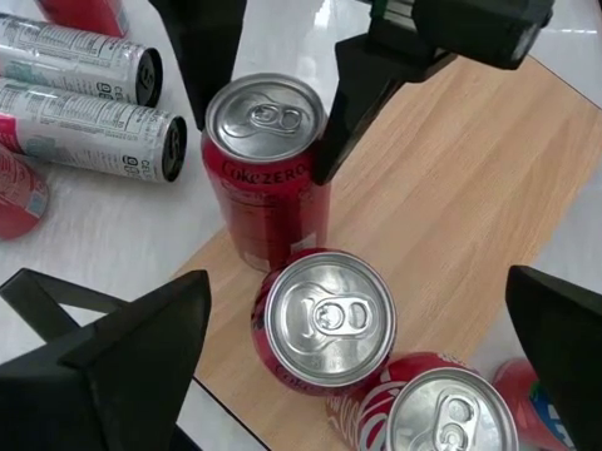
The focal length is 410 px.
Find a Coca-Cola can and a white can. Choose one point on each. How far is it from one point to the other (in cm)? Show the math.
Coca-Cola can: at (324, 307), depth ≈ 17.0 cm
White can: at (87, 132), depth ≈ 29.6 cm
Gap in the image plane ≈ 20.0 cm
Depth gap = 29.6 - 17.0 = 12.6 cm
Total distance = sqrt(gap in the image plane^2 + depth gap^2) = sqrt(20.0^2 + 12.6^2) = 23.6 cm
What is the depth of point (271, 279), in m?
0.176
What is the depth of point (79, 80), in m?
0.318
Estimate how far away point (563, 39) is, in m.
0.461
